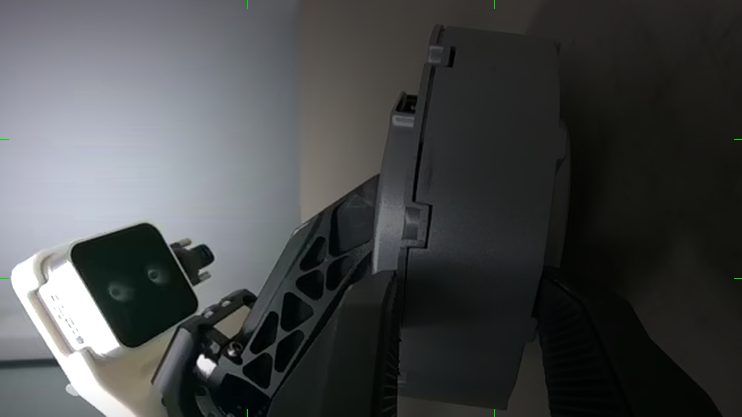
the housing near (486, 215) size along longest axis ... 77 millimetres.
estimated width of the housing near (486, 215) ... 34 millimetres.
